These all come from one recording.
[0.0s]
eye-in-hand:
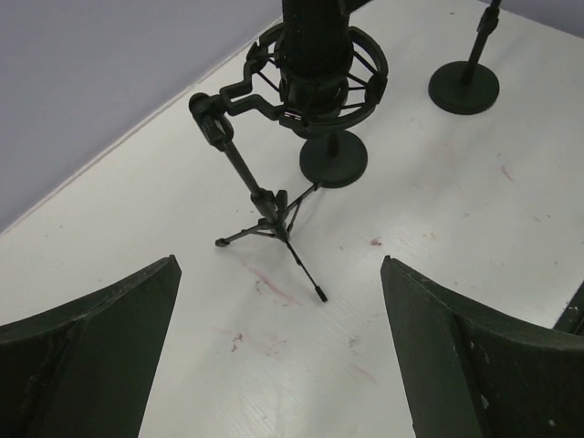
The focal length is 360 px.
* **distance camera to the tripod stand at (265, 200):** 40.9cm.
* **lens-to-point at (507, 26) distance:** 68.1cm.
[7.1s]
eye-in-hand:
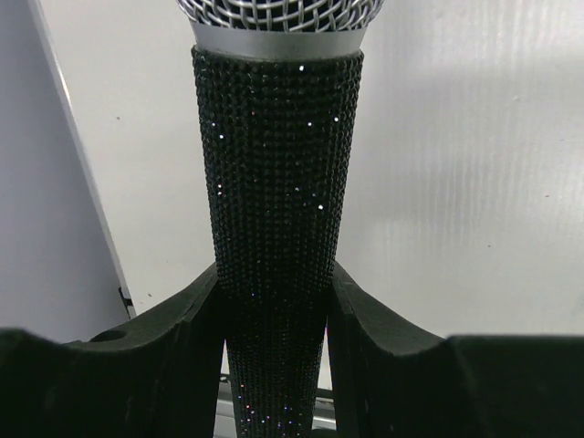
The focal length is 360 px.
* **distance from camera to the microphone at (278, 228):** 8.6cm.
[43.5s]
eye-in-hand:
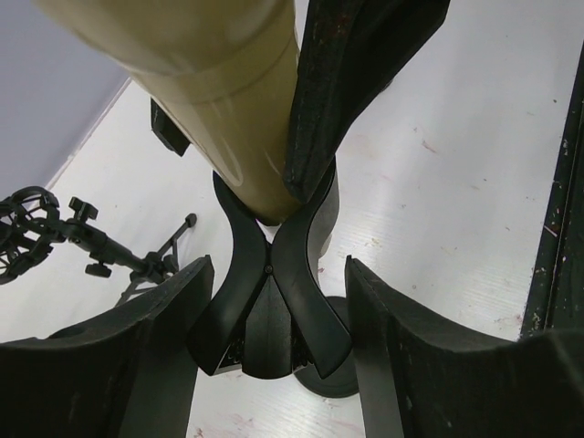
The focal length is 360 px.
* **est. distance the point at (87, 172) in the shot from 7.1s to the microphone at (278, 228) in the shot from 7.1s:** 26.0cm.
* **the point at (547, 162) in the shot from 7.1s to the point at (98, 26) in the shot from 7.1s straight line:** 26.5cm.
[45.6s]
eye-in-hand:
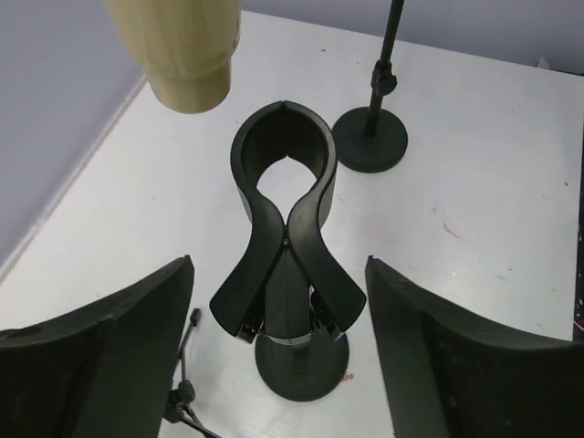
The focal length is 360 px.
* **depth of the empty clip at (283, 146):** 15.8cm.
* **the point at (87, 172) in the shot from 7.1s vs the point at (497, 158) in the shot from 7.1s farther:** The point at (87, 172) in the shot from 7.1s.
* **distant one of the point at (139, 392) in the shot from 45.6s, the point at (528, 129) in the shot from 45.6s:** The point at (528, 129) in the shot from 45.6s.
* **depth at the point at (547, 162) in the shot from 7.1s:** 16.7cm.
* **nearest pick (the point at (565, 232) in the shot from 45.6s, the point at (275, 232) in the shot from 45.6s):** The point at (275, 232) in the shot from 45.6s.
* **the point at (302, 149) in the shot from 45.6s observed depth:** 15.7cm.
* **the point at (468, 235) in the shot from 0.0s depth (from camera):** 50.1cm.
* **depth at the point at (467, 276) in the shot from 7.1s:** 19.8cm.
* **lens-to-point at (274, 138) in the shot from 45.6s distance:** 15.3cm.
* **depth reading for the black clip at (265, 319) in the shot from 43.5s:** 10.8cm.
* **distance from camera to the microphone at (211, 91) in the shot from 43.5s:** 6.8cm.
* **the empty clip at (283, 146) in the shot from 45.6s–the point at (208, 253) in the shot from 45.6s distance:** 34.8cm.
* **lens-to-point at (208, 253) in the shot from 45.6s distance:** 48.0cm.
